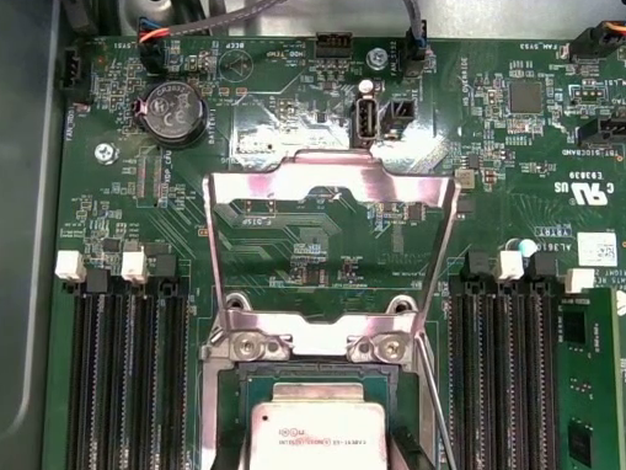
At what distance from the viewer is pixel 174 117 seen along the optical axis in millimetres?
163

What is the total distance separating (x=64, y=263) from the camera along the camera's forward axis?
0.471ft

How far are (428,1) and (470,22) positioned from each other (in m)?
0.018

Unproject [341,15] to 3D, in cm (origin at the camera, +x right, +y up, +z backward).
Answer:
(1.1, 8.5, -19.0)

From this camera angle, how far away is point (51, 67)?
16.3cm

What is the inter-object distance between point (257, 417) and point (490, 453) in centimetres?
7.5

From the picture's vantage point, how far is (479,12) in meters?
0.192

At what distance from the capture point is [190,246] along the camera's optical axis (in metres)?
0.163

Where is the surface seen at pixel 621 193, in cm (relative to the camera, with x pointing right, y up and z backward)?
(10.6, 1.4, -17.1)

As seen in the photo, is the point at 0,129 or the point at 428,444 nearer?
the point at 0,129

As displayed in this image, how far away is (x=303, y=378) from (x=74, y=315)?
0.078 m

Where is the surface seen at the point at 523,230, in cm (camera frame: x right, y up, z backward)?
(7.1, 0.1, -16.8)

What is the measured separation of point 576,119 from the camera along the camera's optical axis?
0.569 feet

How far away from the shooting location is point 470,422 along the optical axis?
0.157 metres

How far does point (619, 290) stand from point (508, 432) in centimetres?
6.1

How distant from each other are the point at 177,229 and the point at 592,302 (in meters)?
0.129

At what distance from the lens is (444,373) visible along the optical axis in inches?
6.27

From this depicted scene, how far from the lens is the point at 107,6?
0.617 feet

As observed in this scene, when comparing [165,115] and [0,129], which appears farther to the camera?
[165,115]

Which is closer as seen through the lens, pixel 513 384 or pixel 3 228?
pixel 3 228
